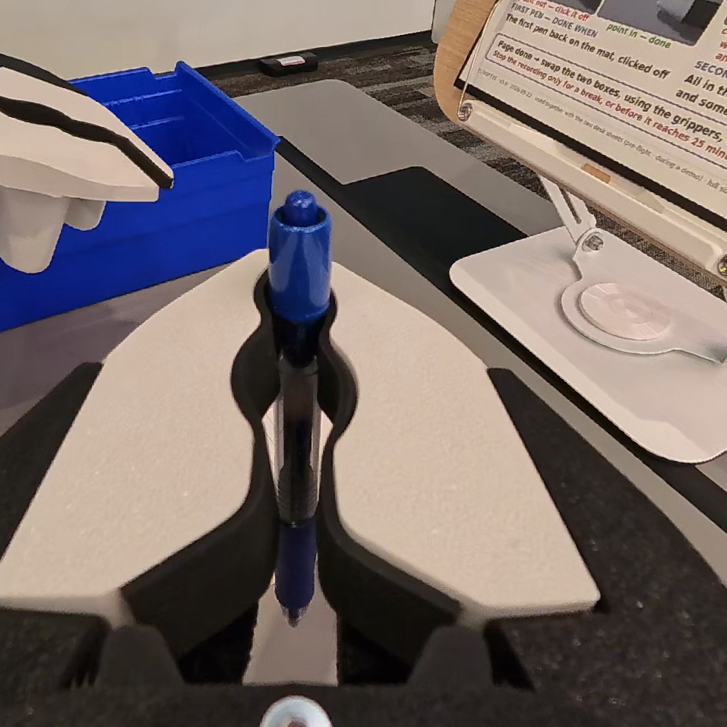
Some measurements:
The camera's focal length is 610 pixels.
Question: closer one? the point at (470, 309) / the point at (359, 336)
[1] the point at (359, 336) [2] the point at (470, 309)
Answer: 1

Question: Estimate how far from the lens the point at (534, 514) is.
[1] 0.026 m [2] 0.045 m [3] 0.076 m [4] 0.130 m
Answer: 3

Question: Roughly how far is the point at (45, 59) from the point at (470, 309) in the actual scene?
[1] 1.969 m [2] 0.997 m [3] 1.401 m [4] 2.768 m
Answer: 4

Question: Between the point at (567, 244) and the point at (144, 20), what's closest to the camera?
[1] the point at (567, 244) [2] the point at (144, 20)
Answer: 1

Question: Which has the lower depth value, the point at (16, 345) or the point at (45, 59)?
[1] the point at (16, 345) [2] the point at (45, 59)
Answer: 1

Question: Using depth, how far is the point at (359, 336) from the point at (144, 20)?
[1] 4.620 m [2] 3.080 m [3] 6.930 m
Answer: 2

Question: how far is it the point at (534, 514) to the point at (16, 345)
[1] 1.396 m [2] 0.428 m [3] 0.237 m [4] 0.773 m
Answer: 2

